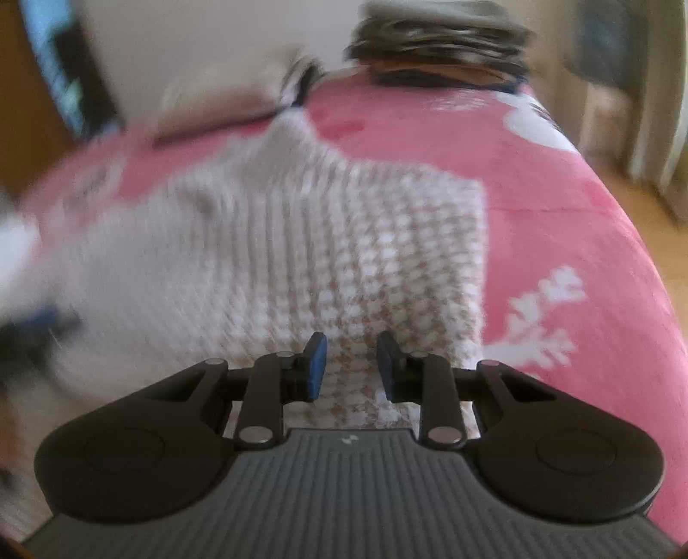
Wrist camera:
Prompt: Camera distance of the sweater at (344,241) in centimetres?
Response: 20.1

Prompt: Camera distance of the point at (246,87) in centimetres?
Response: 41.9

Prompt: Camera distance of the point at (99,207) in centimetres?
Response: 40.1

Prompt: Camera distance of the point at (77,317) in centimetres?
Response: 21.0

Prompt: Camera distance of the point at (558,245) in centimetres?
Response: 20.0

